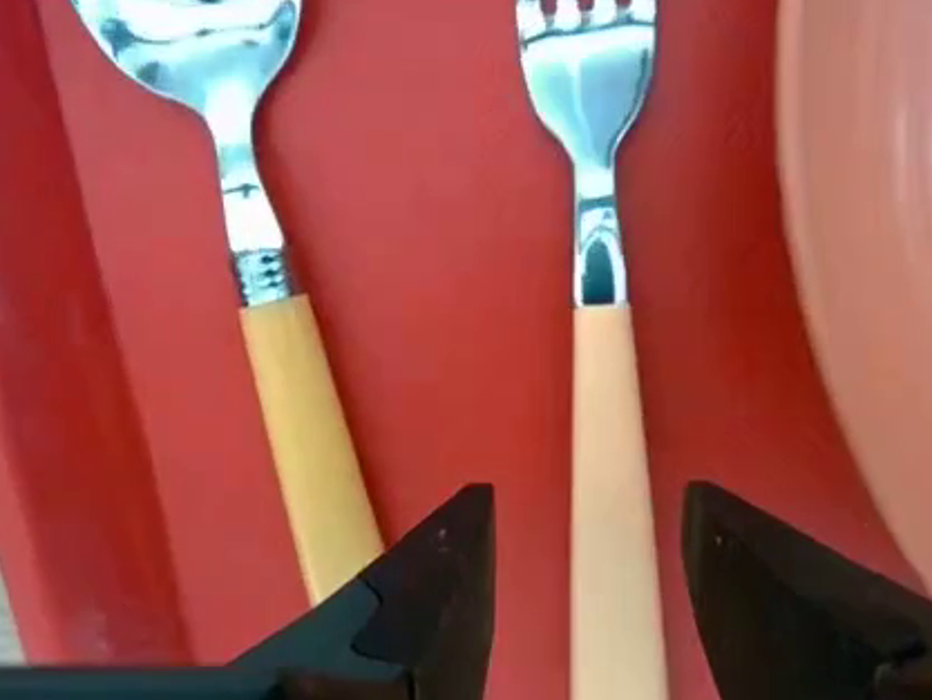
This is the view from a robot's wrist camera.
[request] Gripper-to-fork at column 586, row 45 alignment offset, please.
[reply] right by 0.3 cm; up by 7.1 cm
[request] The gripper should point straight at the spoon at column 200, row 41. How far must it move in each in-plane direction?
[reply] left by 7.1 cm; up by 7.2 cm
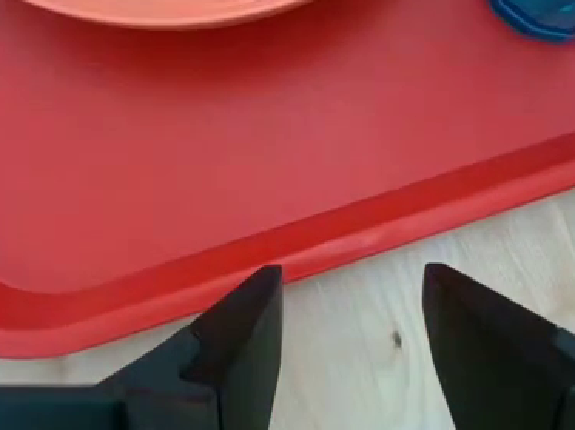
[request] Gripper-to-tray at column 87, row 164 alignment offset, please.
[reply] left by 9.5 cm; up by 0.0 cm
